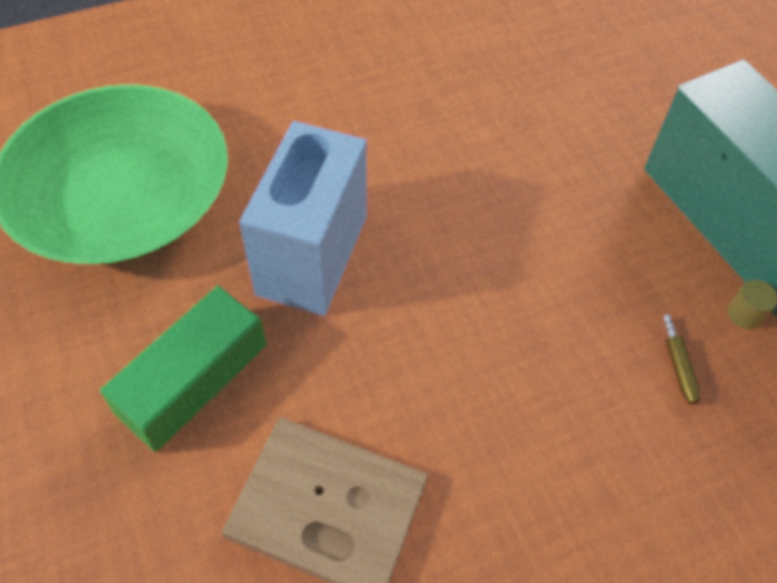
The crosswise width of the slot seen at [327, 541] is 1.3 cm.
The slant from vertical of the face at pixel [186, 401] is 1 deg.
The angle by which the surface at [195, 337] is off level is 0 deg.
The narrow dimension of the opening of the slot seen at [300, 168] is 2.0 cm.
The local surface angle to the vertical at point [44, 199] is 60 deg.
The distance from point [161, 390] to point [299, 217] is 10.1 cm.
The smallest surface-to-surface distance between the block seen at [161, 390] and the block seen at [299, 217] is 1.8 cm.
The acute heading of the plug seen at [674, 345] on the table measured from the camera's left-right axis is 85 deg.
